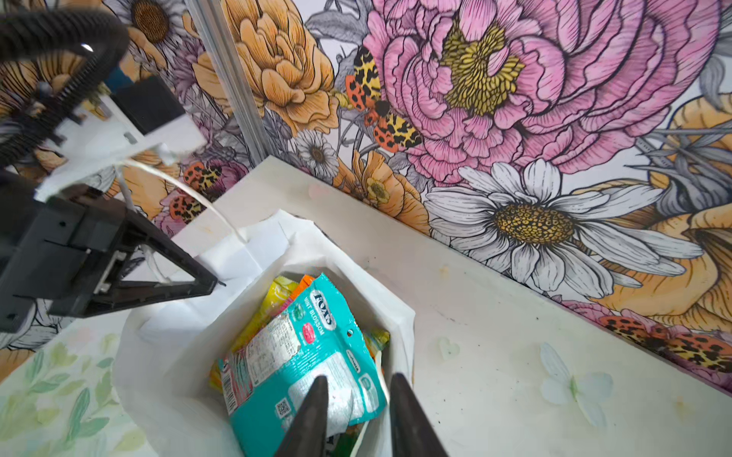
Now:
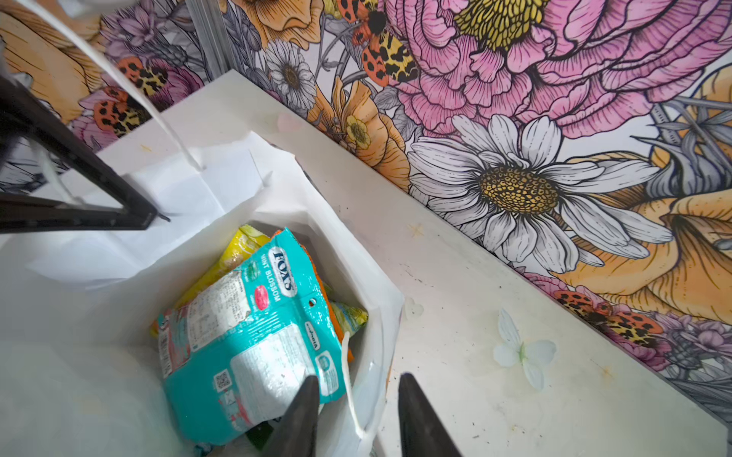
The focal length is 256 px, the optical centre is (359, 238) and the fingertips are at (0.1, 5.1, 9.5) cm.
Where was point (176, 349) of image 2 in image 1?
[239, 386]
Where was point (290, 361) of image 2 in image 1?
[338, 384]
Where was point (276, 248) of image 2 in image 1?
[316, 291]
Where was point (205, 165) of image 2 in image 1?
[249, 239]
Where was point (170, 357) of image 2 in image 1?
[235, 394]
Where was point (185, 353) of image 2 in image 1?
[248, 389]
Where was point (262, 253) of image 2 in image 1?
[304, 297]
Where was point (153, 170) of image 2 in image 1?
[214, 249]
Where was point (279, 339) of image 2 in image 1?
[327, 366]
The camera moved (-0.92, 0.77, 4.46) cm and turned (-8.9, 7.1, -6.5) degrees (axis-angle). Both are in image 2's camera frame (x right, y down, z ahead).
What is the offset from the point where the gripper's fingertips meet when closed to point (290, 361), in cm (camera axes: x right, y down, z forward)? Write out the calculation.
In image 1: (338, 384)
Lens distortion: small, but non-square pixels can throw off triangulation
Estimated depth ≈ 19.2 cm
Right of the camera ≈ -5.2 cm
Down from the camera ≈ 8.6 cm
Offset = (right, down, depth) - fingertips = (-5.2, 8.6, 19.2) - (0.1, 5.1, 9.5) = (-5.3, 3.5, 9.7) cm
Between the fingers? no
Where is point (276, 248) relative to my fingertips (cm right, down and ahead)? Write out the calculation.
In image 1: (316, 291)
Lens distortion: small
With the camera's turn undone = (316, 291) rotated by (8.9, -7.1, 6.5) degrees = (280, 244)
Shift in x = 280 - 276 = 4 px, too small to triangulate
Estimated depth ≈ 21.6 cm
Right of the camera ≈ -6.9 cm
Down from the camera ≈ 0.7 cm
Offset = (right, down, depth) - fingertips = (-6.9, 0.7, 21.6) - (0.1, 5.1, 9.5) = (-7.0, -4.4, 12.1) cm
Between the fingers? no
